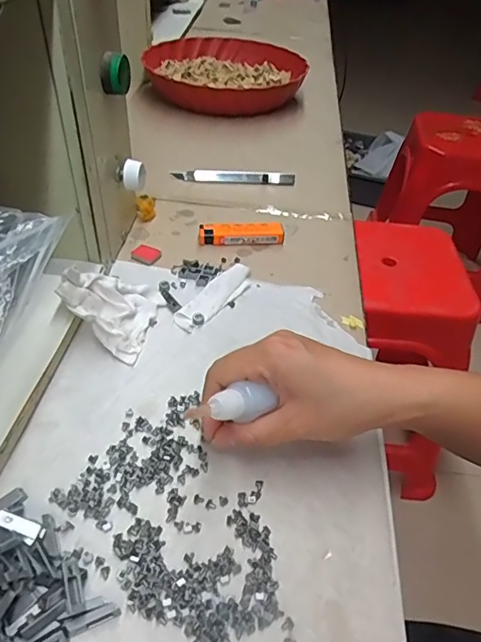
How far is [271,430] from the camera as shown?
0.277m

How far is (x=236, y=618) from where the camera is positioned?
0.241 meters

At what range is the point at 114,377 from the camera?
13.66 inches

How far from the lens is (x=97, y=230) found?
0.395 m

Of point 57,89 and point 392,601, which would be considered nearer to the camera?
point 392,601

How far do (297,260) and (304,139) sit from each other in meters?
0.284

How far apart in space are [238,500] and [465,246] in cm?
172.6

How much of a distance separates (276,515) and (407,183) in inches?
54.35

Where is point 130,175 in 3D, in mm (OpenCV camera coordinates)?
(-92, -123, 418)

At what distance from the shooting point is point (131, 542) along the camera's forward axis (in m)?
0.264

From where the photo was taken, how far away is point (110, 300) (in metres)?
0.375

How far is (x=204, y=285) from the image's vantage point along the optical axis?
1.394 ft

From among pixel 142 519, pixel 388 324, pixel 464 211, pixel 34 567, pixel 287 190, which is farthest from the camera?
pixel 464 211

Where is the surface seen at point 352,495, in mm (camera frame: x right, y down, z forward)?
(66, 103, 292)

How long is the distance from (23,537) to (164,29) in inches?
43.75

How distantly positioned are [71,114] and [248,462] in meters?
0.253

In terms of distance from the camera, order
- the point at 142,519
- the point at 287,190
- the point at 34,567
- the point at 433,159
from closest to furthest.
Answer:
the point at 34,567 < the point at 142,519 < the point at 287,190 < the point at 433,159

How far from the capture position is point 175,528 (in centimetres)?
27.1

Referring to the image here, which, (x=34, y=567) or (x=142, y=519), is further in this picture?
(x=142, y=519)

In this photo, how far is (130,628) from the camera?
0.236 metres

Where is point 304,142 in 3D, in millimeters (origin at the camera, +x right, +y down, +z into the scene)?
(85, -237, 660)

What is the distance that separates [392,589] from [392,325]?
23.10 inches
